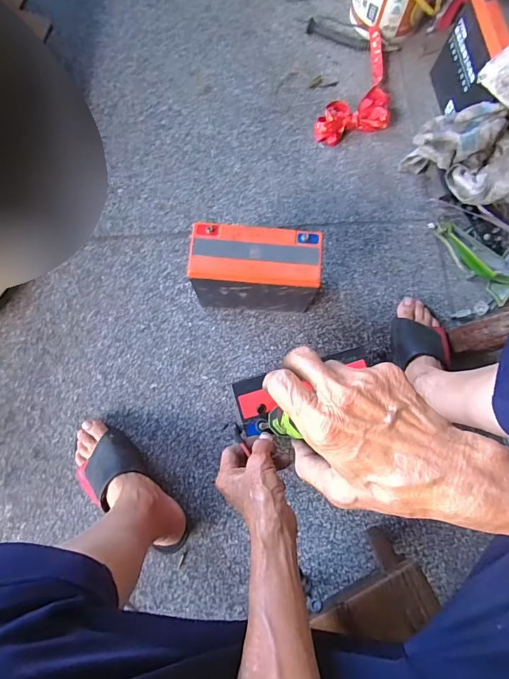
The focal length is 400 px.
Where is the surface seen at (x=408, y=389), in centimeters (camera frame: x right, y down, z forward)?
(9.7, 3.1, 25.1)

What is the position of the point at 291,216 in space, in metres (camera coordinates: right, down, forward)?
(0.070, -0.230, 0.746)

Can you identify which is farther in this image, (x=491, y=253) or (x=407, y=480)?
(x=491, y=253)

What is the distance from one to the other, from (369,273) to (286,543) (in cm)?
51.2

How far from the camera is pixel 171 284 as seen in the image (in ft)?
2.349

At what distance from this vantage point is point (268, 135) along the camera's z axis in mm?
793

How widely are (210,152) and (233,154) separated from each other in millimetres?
44

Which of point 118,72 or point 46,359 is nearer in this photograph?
point 46,359

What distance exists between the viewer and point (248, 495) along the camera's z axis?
39.9 centimetres

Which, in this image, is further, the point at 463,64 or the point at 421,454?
the point at 463,64

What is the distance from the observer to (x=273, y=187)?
2.501 ft

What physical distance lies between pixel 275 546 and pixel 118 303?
1.635 ft

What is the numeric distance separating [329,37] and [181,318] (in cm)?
67.6

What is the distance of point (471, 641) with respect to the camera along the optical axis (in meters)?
0.320

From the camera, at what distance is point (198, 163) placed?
0.774 meters

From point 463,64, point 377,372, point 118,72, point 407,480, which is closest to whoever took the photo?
point 407,480

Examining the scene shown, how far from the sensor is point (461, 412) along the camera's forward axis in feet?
1.571

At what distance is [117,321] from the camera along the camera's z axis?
2.300ft

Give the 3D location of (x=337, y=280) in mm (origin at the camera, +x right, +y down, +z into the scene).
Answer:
(152, -108, 729)

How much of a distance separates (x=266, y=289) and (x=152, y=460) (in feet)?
1.112

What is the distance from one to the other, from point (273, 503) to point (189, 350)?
0.359 meters

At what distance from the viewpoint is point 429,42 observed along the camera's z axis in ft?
2.906

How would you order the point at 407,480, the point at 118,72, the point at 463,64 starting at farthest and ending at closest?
the point at 118,72
the point at 463,64
the point at 407,480
